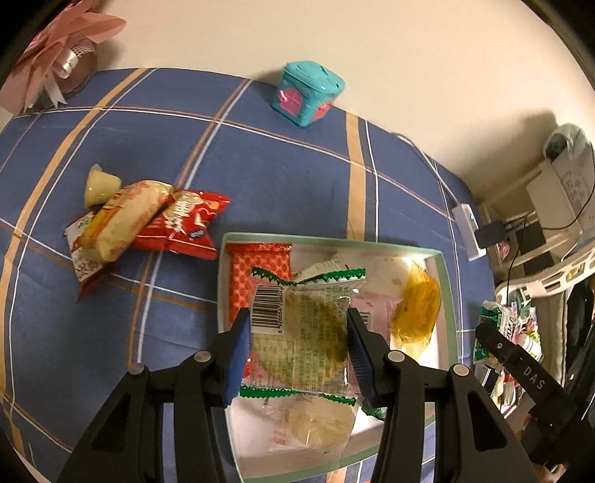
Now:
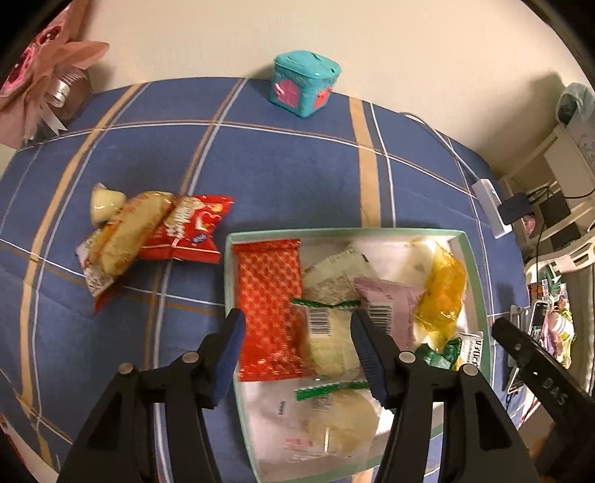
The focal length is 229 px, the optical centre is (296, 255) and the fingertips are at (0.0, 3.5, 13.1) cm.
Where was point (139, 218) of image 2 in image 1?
[138, 206]
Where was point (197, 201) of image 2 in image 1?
[196, 197]
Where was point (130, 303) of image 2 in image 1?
[117, 291]
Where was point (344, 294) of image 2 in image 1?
[328, 300]
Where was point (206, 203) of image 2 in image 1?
[204, 199]
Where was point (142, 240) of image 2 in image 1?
[139, 229]
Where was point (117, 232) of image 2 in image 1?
[115, 218]
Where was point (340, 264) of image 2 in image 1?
[325, 272]
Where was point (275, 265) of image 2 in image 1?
[267, 267]
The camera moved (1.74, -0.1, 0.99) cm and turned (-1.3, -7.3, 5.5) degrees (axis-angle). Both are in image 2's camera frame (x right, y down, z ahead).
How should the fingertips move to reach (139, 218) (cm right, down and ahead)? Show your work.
Same point in image 1: (138, 206)
Lens distortion: large, but it has little effect on this depth
Without the rotation = (138, 206) rotated by (1.3, 7.3, -5.5) degrees = (173, 217)
Disparity in x = 173 - 139 = 34 px
Pixels from centre = 173 - 296 = -123 px
Depth = (focal length * move right - pixels from centre * move ahead) / disparity = (229 * 1.74 - (-123) * 0.99) / 34 = (398.46 - (-121.77)) / 34 = 520.23 / 34 = 15.3 cm
Right of the camera ≈ -12.8 cm
Down from the camera ≈ -3.0 cm
Offset = (right, down, depth) - fingertips = (-12.8, -3.0, 15.3) - (0.0, 3.5, 13.1) = (-12.8, -6.5, 2.2) cm
Between the fingers? no
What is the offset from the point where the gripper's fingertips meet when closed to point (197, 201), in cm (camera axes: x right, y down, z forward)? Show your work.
Same point in image 1: (196, 197)
Lens distortion: small
Without the rotation = (196, 197) rotated by (1.3, 7.3, -5.5) degrees = (224, 202)
Disparity in x = 224 - 197 = 27 px
Pixels from centre = 224 - 296 = -72 px
Depth = (focal length * move right - pixels from centre * move ahead) / disparity = (229 * 1.74 - (-72) * 0.99) / 27 = (398.46 - (-71.28)) / 27 = 469.74 / 27 = 17.4 cm
Right of the camera ≈ -8.3 cm
Down from the camera ≈ -4.4 cm
Offset = (right, down, depth) - fingertips = (-8.3, -4.4, 17.4) - (0.0, 3.5, 13.1) = (-8.3, -7.9, 4.3) cm
Between the fingers? no
